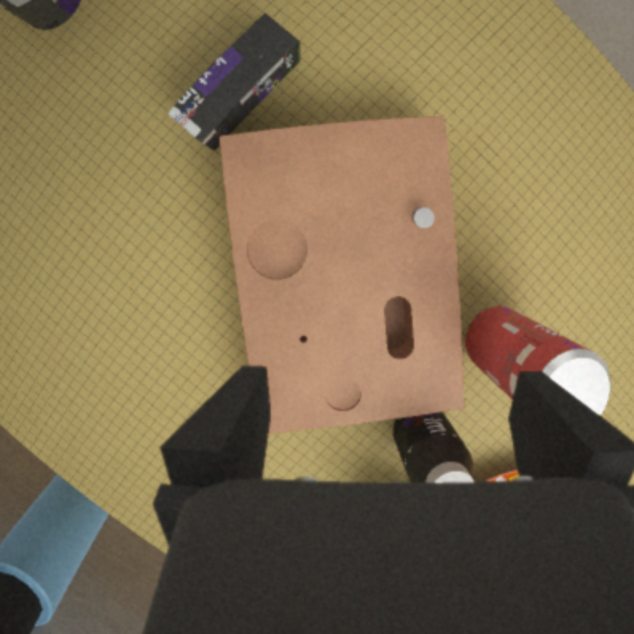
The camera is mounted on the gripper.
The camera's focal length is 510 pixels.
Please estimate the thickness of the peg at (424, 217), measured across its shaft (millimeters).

13 mm

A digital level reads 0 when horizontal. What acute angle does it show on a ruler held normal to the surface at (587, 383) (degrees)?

90 degrees

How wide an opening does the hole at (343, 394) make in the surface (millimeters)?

25 mm

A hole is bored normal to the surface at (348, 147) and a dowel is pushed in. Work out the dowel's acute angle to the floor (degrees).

90 degrees

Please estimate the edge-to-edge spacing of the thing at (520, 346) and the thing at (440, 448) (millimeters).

46 mm

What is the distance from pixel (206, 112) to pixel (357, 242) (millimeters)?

129 mm

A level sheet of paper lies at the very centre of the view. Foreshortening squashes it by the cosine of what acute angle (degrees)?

12 degrees

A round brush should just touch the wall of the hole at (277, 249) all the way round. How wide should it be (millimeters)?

39 mm

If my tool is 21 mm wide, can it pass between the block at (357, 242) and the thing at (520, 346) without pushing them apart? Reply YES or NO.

NO

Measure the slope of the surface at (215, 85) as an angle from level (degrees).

0 degrees

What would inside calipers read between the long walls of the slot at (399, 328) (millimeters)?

19 mm

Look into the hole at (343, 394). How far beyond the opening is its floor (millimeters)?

4 mm

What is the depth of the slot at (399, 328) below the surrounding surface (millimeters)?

29 mm

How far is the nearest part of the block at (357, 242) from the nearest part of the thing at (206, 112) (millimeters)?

5 mm

